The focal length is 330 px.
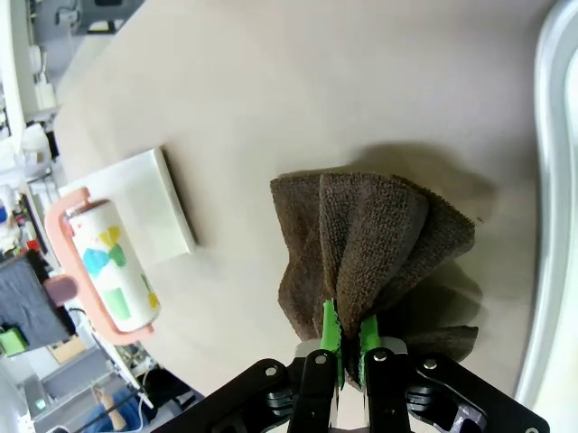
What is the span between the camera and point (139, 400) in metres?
1.927

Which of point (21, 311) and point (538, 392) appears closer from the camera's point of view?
point (538, 392)

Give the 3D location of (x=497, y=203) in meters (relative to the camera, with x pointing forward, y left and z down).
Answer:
(0.130, -0.098, -0.011)

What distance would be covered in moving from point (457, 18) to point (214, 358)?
0.453 meters

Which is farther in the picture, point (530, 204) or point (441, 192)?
point (441, 192)

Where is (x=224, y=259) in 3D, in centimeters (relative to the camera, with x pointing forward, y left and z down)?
(29.5, 5.4, 3.0)

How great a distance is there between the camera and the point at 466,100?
12.2 cm

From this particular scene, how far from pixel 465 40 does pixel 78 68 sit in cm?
299.2

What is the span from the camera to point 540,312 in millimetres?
110

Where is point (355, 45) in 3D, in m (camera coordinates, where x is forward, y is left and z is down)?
(0.143, -0.035, -0.089)

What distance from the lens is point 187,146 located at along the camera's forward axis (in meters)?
0.263

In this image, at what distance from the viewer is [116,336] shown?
9.13 inches

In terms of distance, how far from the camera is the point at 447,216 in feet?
0.366

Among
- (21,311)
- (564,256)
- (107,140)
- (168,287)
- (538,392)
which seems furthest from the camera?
(168,287)

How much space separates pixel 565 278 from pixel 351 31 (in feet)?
0.521

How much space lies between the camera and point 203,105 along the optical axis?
0.753ft

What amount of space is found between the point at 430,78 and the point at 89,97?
1.360 feet

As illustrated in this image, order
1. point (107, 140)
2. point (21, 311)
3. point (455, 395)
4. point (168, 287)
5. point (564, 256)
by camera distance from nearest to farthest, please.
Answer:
point (455, 395) < point (564, 256) < point (21, 311) < point (107, 140) < point (168, 287)

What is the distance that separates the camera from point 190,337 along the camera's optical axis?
450mm

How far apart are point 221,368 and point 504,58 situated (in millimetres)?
458

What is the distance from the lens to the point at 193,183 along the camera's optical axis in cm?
27.8

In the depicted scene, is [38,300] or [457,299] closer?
[457,299]

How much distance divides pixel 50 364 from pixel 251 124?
18.325 ft
